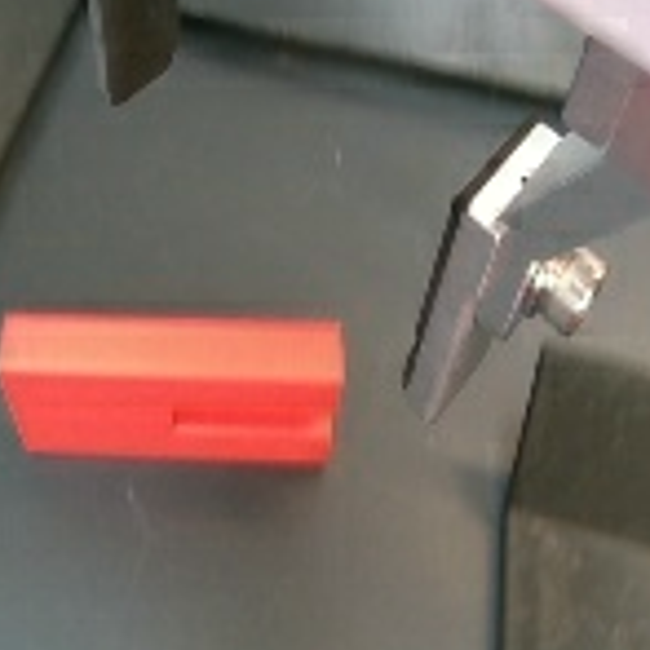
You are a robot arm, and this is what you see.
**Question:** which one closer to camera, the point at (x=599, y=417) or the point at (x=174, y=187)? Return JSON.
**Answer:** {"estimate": "point at (x=599, y=417)"}

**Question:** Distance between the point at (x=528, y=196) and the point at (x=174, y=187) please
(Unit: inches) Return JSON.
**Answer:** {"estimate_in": 8}

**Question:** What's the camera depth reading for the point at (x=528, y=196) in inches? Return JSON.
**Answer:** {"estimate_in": 4}

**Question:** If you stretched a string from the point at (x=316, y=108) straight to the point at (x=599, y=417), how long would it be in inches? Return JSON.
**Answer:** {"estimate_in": 6}

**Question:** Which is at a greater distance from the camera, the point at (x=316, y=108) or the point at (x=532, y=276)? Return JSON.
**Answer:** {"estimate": "point at (x=316, y=108)"}

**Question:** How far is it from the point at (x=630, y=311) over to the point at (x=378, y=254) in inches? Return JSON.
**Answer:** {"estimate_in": 4}

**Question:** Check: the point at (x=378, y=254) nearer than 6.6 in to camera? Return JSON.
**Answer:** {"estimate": false}

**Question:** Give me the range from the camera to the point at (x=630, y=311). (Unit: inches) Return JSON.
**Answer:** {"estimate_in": 11}

